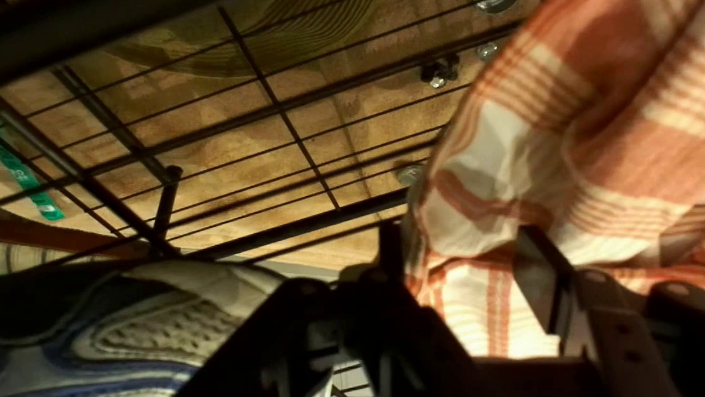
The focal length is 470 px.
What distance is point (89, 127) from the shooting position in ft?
1.59

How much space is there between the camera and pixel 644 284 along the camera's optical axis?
161 millimetres

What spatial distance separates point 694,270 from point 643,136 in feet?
0.26

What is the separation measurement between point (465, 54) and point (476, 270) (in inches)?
13.23

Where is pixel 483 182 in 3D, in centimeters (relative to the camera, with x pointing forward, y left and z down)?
(14.5, -4.1, -0.5)

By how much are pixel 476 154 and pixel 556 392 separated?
0.234ft

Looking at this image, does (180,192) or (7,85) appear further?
(180,192)

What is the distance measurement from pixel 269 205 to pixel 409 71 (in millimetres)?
253

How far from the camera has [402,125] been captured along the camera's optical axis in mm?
518

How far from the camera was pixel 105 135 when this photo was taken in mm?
495

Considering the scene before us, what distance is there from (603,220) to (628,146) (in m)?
0.03

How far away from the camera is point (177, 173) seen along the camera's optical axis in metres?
0.54

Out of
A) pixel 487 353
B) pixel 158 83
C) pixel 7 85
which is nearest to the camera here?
pixel 7 85

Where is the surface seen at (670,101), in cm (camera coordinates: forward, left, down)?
(10.8, -7.6, -2.3)

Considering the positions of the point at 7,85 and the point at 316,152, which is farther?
the point at 316,152

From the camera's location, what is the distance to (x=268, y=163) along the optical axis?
21.67 inches

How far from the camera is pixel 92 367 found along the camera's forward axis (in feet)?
0.38

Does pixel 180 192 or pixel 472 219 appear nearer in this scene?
pixel 472 219

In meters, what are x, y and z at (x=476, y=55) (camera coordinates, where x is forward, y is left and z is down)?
(0.458, -0.123, -0.141)

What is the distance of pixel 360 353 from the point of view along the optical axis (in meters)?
0.12

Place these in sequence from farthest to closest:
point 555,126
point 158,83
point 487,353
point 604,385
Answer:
point 158,83, point 487,353, point 555,126, point 604,385

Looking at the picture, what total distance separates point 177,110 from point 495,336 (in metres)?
0.40

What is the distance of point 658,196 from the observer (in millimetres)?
136
